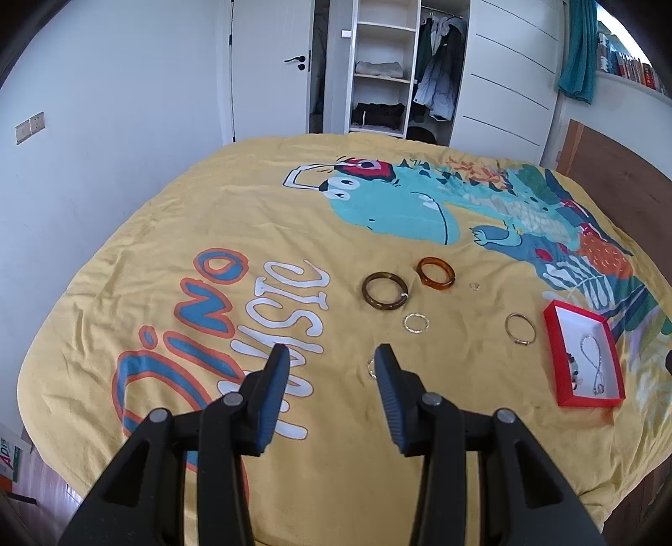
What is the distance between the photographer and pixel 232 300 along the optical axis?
370 millimetres

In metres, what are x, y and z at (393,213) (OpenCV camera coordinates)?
(0.145, -0.163, 0.581)

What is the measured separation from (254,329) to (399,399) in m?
0.288

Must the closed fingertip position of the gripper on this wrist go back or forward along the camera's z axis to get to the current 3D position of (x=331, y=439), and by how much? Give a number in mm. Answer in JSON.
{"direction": "forward", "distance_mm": 111}

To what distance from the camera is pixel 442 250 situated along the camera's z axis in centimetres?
49.1

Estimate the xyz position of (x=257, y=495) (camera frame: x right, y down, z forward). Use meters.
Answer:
(-0.076, 0.214, 0.186)

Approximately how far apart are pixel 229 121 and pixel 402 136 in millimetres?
1560

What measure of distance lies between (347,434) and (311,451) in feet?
0.146

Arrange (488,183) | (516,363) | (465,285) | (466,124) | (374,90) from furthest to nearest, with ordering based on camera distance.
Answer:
(374,90) → (466,124) → (488,183) → (465,285) → (516,363)

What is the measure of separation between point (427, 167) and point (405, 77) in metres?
0.934

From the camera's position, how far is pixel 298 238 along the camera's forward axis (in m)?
0.484

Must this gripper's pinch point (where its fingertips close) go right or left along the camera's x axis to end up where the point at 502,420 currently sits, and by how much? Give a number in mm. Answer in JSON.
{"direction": "right", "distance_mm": 56}

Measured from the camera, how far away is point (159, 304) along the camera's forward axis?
35.3 cm

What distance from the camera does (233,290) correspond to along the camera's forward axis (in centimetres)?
38.3

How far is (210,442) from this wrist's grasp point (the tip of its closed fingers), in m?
0.082

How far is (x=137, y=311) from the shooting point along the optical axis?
341 millimetres

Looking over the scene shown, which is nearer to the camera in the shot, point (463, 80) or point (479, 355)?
point (479, 355)

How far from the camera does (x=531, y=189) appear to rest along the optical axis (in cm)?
84.9

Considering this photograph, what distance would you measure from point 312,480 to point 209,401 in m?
0.145

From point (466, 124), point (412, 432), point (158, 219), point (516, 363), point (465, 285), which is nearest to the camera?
point (412, 432)

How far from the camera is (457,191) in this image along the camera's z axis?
2.353 feet

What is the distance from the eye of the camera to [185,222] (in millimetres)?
525

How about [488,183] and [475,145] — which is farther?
[475,145]

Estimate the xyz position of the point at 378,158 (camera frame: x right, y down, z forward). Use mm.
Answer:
(170, -457, 858)

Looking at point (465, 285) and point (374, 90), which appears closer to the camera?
point (465, 285)

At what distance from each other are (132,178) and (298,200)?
53.01 inches

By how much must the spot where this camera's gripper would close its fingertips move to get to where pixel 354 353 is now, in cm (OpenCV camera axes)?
(2.9, 5.8, 19.9)
